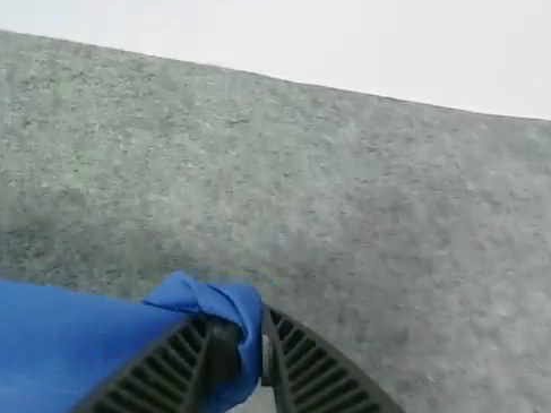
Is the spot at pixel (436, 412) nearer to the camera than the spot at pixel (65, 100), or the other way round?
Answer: The spot at pixel (436, 412)
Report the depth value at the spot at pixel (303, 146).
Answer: Approximately 0.276 m
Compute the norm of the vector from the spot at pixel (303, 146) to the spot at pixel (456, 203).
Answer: Approximately 0.088 m
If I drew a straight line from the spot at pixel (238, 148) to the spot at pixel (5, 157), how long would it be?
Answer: Approximately 0.111 m
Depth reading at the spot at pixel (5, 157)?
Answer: Approximately 0.244 m
